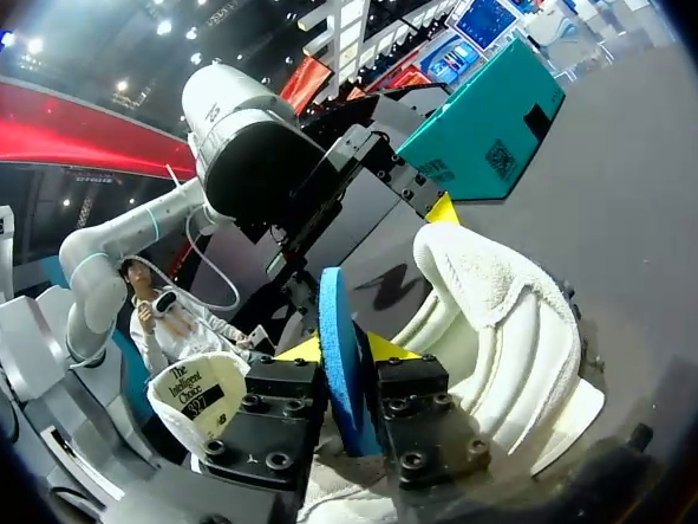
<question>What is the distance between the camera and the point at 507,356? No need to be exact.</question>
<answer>Approximately 6 cm</answer>
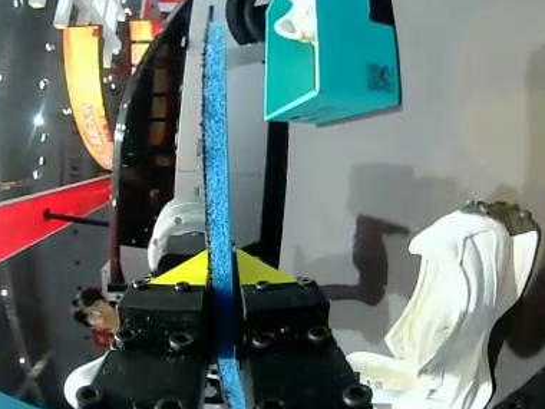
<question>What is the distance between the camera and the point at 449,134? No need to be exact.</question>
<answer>Approximately 32 cm</answer>
